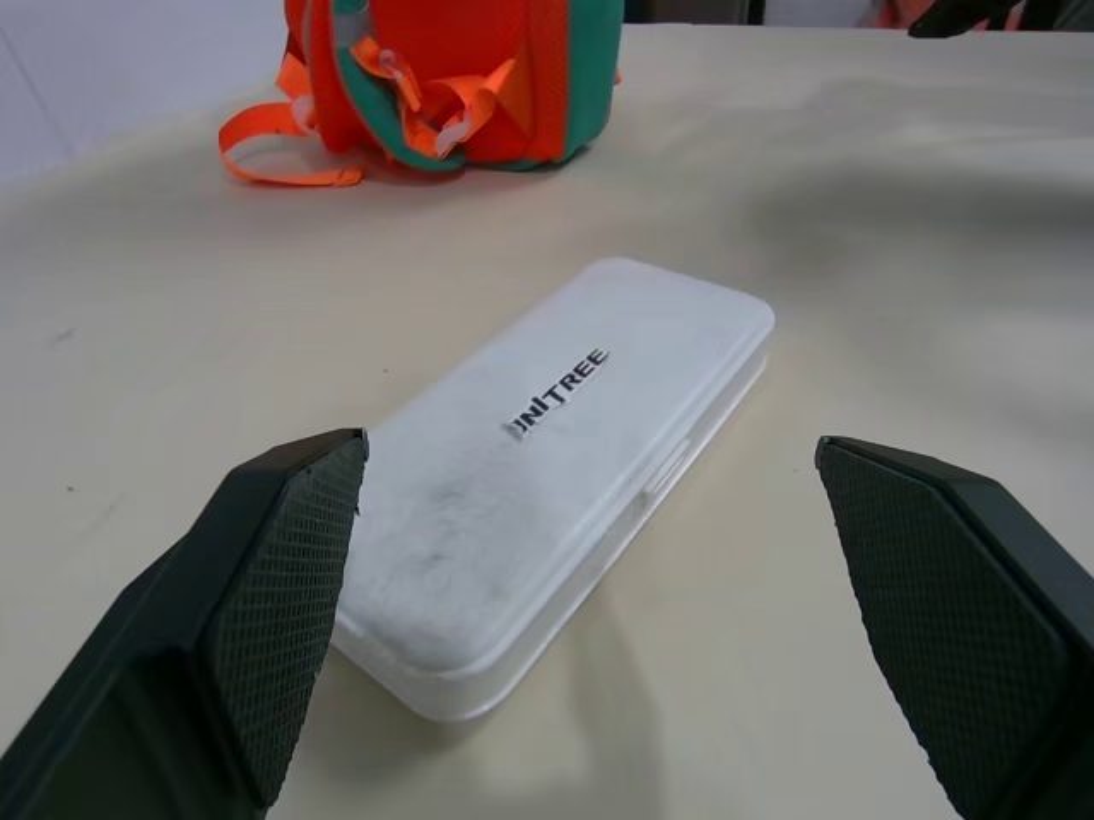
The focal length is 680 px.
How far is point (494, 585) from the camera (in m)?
0.15
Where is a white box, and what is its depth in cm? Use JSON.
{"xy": [515, 479], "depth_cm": 17.6}
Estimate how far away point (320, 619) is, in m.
0.08
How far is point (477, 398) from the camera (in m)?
0.20
